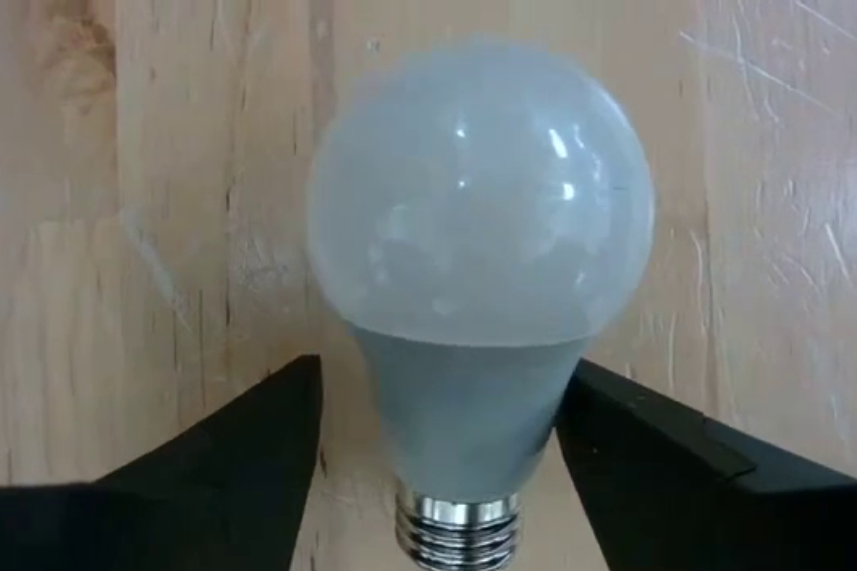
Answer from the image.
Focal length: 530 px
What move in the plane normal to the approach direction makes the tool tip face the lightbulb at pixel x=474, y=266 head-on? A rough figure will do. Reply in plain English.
Jog 2 millimeters right and 28 millimeters up.
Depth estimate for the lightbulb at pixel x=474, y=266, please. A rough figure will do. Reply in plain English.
Looks like 89 millimeters.
